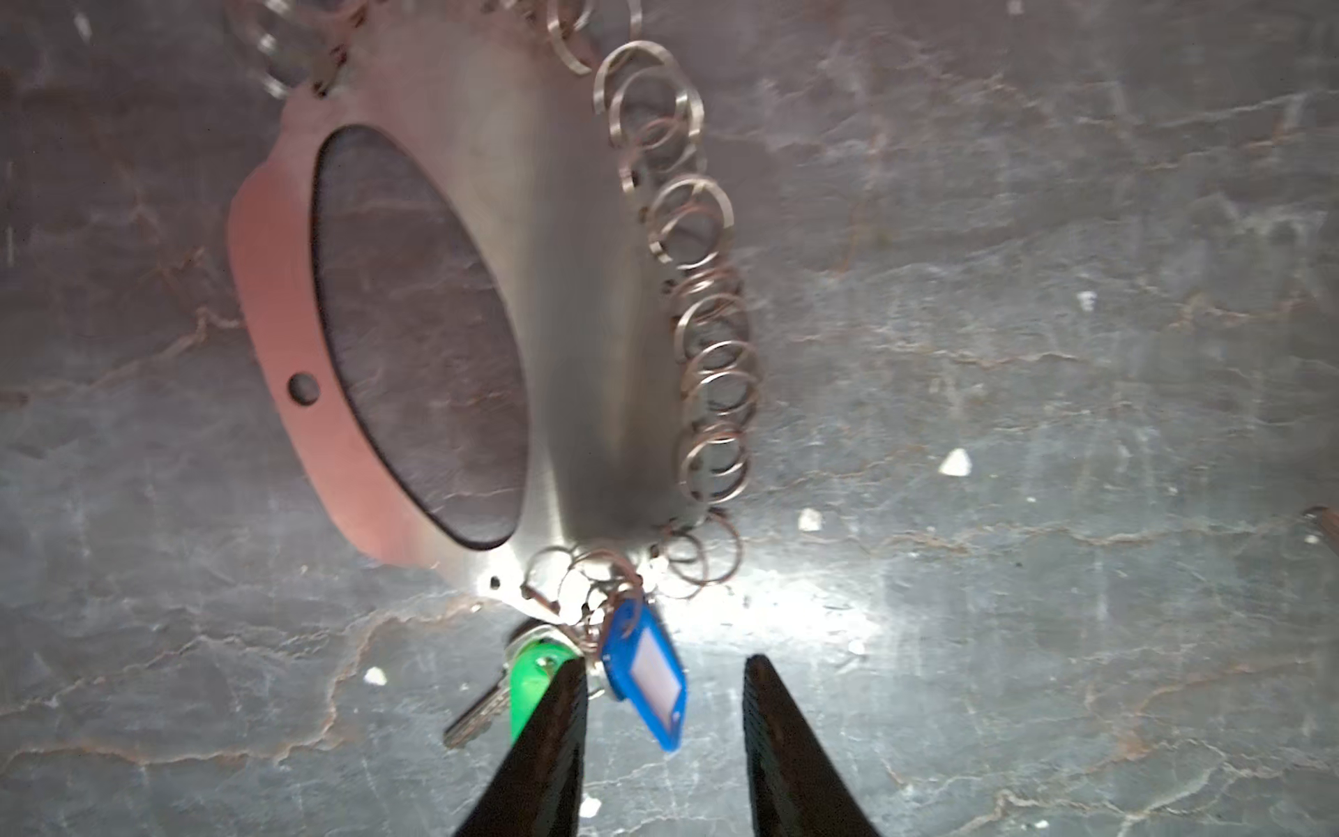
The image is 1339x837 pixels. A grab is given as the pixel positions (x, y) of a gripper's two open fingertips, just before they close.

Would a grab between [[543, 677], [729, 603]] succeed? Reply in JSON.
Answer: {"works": true}

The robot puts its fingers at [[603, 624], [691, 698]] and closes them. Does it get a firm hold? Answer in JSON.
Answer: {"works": false, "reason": "too_narrow"}

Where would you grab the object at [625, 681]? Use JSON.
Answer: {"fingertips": [[594, 687], [701, 637]]}

